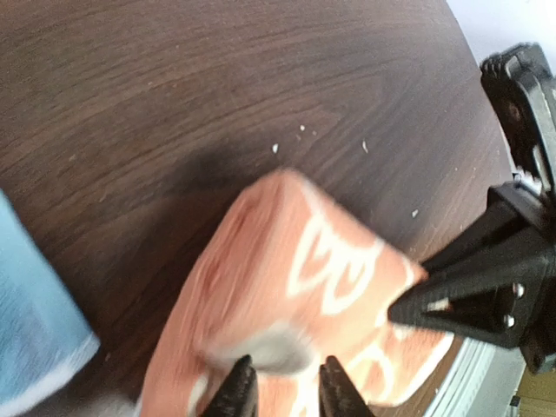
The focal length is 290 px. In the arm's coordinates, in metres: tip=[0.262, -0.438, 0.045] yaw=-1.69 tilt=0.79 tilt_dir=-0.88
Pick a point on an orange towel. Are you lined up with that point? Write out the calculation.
Orange towel: pixel (292, 286)
Spot straight below the gripper: (284, 366)
Offset right in the image ~ -0.002 m
Offset up in the image ~ 0.031 m
Image right, in the arm's axes = (cos(yaw), sin(yaw)) = (cos(-1.69), sin(-1.69)) = (-0.119, -0.993)
Image up, in the arm's axes = (-sin(yaw), cos(yaw)) = (0.993, -0.119)
Move = offset right * image right + offset up * image up = -0.002 * (-0.119, -0.993) + 0.031 * (0.993, -0.119) = (0.031, -0.002) m
Goal = tip + move = (0.262, -0.438) + (0.031, -0.002) = (0.293, -0.440) m
Length of the move = sqrt(0.031**2 + (-0.002)**2) = 0.031 m
Lined up (within 0.02 m)? 0.031 >= 0.02, so no
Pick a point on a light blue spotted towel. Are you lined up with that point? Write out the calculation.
Light blue spotted towel: pixel (49, 342)
Spot straight below the gripper: (284, 366)
Offset right in the image ~ -0.080 m
Offset up in the image ~ 0.007 m
Image right, in the arm's axes = (cos(yaw), sin(yaw)) = (cos(-1.69), sin(-1.69)) = (-0.119, -0.993)
Image up, in the arm's axes = (-sin(yaw), cos(yaw)) = (0.993, -0.119)
Move = offset right * image right + offset up * image up = -0.080 * (-0.119, -0.993) + 0.007 * (0.993, -0.119) = (0.016, 0.079) m
Goal = tip + move = (0.262, -0.438) + (0.016, 0.079) = (0.278, -0.359) m
Length of the move = sqrt(0.016**2 + 0.079**2) = 0.081 m
Lined up (within 0.02 m)? 0.081 >= 0.02, so no
